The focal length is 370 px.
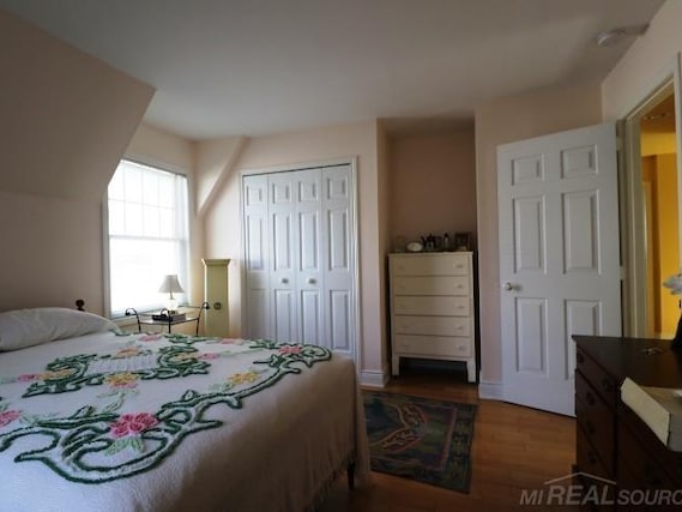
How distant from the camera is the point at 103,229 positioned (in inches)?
116

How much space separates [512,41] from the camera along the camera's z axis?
2246 millimetres

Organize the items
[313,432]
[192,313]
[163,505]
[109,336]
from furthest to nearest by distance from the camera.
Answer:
[192,313] > [109,336] > [313,432] > [163,505]

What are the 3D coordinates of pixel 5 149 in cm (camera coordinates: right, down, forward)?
(-204, -65, 218)

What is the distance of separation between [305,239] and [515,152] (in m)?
1.98

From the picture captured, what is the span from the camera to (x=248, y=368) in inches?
63.2

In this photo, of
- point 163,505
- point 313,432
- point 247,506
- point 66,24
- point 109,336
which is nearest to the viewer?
point 163,505

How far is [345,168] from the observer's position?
355cm

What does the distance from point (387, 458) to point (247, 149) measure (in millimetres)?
3139

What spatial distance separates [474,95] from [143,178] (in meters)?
3.01

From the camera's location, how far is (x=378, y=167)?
3.46 m

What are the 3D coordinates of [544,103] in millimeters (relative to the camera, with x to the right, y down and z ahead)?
(1606, -1204, 2978)

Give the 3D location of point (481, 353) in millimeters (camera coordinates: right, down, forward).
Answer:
(1201, 834, 3220)

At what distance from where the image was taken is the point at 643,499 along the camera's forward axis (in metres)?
1.06

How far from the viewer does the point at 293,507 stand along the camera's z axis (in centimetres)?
127

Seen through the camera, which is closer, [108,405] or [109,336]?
[108,405]

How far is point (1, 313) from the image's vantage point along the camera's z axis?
7.00 feet

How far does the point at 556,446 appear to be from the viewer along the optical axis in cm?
229

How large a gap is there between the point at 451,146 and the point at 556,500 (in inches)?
122

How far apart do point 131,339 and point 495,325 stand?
2.75 m

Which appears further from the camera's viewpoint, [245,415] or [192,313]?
[192,313]

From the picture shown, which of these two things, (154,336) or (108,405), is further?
(154,336)

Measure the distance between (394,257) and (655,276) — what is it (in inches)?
128
